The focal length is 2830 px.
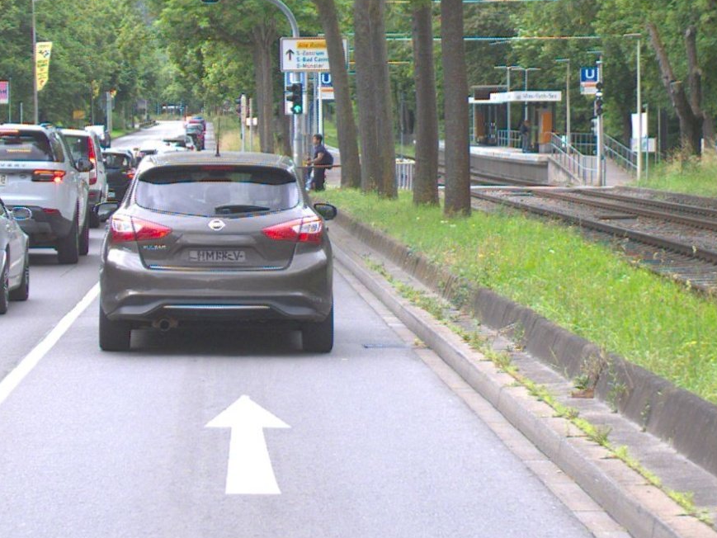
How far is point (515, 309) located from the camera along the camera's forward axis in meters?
22.0

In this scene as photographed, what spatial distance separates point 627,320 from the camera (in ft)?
63.6

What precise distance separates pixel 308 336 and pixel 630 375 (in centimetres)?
649

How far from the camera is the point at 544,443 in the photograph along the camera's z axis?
50.2 feet

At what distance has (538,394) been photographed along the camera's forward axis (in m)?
16.8

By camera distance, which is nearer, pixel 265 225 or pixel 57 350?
pixel 265 225

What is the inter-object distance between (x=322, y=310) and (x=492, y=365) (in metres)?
1.70

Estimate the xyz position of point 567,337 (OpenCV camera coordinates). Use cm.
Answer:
(139, 46, 1885)

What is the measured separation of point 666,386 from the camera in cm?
1463

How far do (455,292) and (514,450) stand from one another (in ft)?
43.0

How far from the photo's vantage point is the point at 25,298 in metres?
25.8

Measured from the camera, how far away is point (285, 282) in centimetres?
2020

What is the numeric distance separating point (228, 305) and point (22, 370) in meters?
1.52

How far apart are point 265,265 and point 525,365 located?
2786 millimetres

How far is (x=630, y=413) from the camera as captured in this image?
14914 mm

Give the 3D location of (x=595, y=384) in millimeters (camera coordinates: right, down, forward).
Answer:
(1387, 672, 16637)

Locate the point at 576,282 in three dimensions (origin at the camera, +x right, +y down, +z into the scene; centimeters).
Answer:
(178, 11, 2318)

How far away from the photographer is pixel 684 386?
15.0 metres

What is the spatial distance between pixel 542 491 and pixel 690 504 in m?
1.56
